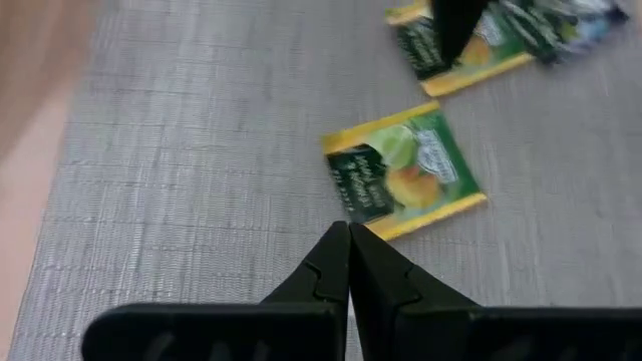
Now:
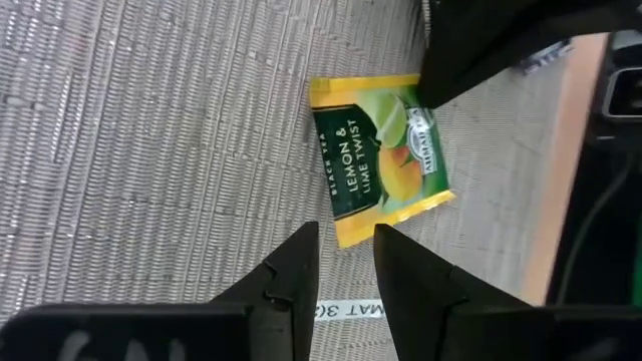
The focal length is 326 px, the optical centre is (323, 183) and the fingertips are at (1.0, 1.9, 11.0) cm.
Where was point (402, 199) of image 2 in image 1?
[420, 207]
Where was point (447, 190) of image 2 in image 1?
[478, 193]
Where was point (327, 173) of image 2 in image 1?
[343, 197]
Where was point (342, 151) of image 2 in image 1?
[354, 179]
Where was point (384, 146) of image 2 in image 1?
[393, 168]
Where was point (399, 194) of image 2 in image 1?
[416, 203]
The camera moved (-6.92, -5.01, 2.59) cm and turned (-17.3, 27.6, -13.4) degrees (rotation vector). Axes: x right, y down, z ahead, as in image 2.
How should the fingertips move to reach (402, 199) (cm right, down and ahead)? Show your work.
Same point in image 1: (420, 207)
Lens distortion: small
Corrected for the turn = (420, 207) rotated by (17.3, -27.6, 13.4) degrees = (264, 110)
Shift in x = 264 - 402 = -138 px
Pixels from centre = 264 - 323 = -59 px
Depth = (focal length · move right - pixels from centre · move ahead) / shift = (326 · (-6.92) - (-59) · 2.59) / (-138) = (-2255.92 - (-152.81)) / (-138) = -2103.11 / (-138) = 15.2 cm
Right of the camera = (x - centre x) · depth / focal length = (402 - 323) · 15.2 / 326 = 3.7 cm
Down from the camera = (y - centre y) · depth / focal length = (199 - 183) · 15.2 / 326 = 0.7 cm
From the fingertips = (right, down, depth) - fingertips = (3.7, 0.7, 15.2) - (1.0, 1.9, 11.0) = (2.7, -1.2, 4.2) cm
Between the fingers? no
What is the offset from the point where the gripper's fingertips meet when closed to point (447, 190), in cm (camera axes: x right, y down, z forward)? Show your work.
Same point in image 1: (478, 193)
Lens distortion: small
Corrected for the turn = (478, 193) rotated by (17.3, -27.6, 13.4) degrees = (318, 111)
Shift in x = 318 - 447 = -129 px
Pixels from centre = 318 - 323 = -5 px
Depth = (focal length · move right - pixels from centre · move ahead) / shift = (326 · (-6.92) - (-5) · 2.59) / (-129) = (-2255.92 - (-12.95)) / (-129) = -2242.97 / (-129) = 17.4 cm
Right of the camera = (x - centre x) · depth / focal length = (447 - 323) · 17.4 / 326 = 6.6 cm
Down from the camera = (y - centre y) · depth / focal length = (190 - 183) · 17.4 / 326 = 0.4 cm
From the fingertips = (right, down, depth) - fingertips = (6.6, 0.4, 17.4) - (1.0, 1.9, 11.0) = (5.6, -1.5, 6.4) cm
Between the fingers? no
